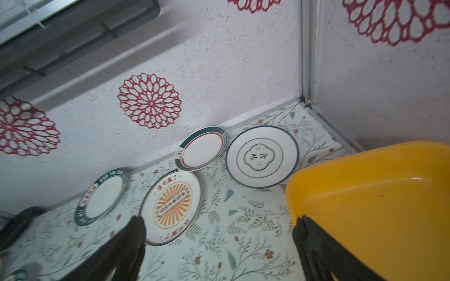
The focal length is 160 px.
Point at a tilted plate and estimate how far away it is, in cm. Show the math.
Position in the image: (201, 148)
Edges: (176, 166), (225, 131)
Size in pixels = sqrt((225 - 176)^2 + (166 - 131)^2) = 60 px
Physical size ≈ 17.6 cm
Depth = focal length * physical size / size in pixels = 160 * 17.6 / 60 = 46.9 cm
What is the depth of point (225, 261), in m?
0.289
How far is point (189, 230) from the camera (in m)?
0.350
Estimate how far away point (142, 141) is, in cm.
53.9
